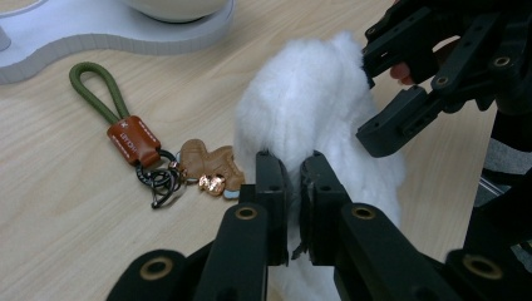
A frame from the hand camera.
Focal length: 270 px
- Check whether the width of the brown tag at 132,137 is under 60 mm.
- Yes
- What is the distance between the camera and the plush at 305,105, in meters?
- Maybe 0.120 m.
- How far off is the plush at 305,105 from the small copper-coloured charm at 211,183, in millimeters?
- 105 mm or so.
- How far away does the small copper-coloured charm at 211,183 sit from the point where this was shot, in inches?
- Its depth is about 7.7 in.
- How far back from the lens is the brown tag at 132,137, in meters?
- Roughly 0.191 m from the viewpoint.
